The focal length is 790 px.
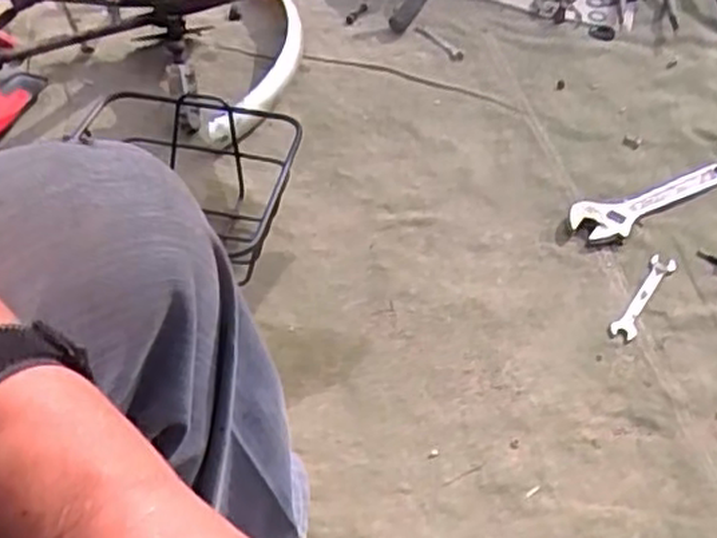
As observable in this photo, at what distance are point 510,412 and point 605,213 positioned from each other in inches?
12.06

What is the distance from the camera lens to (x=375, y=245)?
3.169ft

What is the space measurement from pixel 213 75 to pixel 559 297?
0.605 meters

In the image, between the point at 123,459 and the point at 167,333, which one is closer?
the point at 123,459

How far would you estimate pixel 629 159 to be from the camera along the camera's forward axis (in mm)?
1045

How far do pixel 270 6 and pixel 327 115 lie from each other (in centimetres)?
22.9

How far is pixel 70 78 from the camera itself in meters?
1.196

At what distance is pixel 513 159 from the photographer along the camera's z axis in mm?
1049

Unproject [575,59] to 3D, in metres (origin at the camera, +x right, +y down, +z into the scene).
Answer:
(0.325, -0.313, 1.168)

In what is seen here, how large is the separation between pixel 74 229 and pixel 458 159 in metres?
0.773

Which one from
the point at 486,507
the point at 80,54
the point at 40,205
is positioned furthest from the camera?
the point at 80,54

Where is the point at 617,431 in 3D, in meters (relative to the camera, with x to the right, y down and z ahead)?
(0.270, 0.170, 0.814)

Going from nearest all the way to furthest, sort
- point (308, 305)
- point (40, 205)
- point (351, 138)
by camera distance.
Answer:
1. point (40, 205)
2. point (308, 305)
3. point (351, 138)

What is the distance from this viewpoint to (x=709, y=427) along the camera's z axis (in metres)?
0.815

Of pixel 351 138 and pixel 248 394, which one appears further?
pixel 351 138

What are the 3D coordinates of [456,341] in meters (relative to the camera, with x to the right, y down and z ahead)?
(0.111, 0.082, 0.884)

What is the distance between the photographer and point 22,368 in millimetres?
247

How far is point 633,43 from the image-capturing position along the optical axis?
1188mm

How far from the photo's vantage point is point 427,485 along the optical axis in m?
0.776

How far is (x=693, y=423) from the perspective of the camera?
0.818 m

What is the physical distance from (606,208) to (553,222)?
0.070 m

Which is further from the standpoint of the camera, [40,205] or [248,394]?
[248,394]

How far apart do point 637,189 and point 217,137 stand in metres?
0.553
